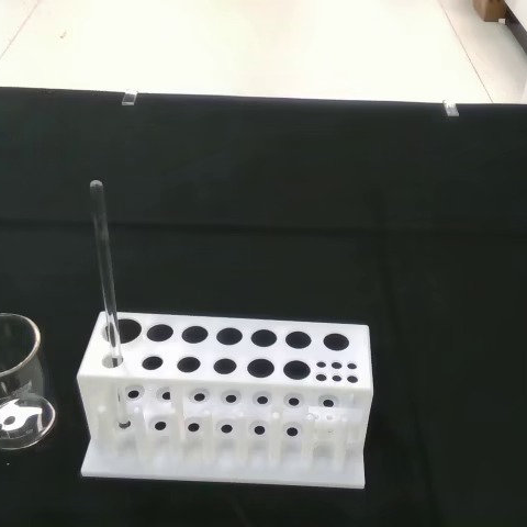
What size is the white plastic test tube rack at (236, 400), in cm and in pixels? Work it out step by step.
True size ≈ 22.6 cm
Opposite edges: (82, 393), (370, 405)
Size in pixels = √((370 - 82)² + (405 - 393)²) = 288 px
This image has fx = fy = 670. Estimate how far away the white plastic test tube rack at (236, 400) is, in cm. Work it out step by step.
Distance from the camera = focal length · true size / size in pixels = 670 · 22.6 / 288 = 52.6 cm
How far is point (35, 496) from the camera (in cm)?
53.0
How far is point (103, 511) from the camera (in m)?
0.523
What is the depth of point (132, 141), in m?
0.942
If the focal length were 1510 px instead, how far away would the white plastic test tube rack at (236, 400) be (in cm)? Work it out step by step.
Distance from the camera = focal length · true size / size in pixels = 1510 · 22.6 / 288 = 118.5 cm
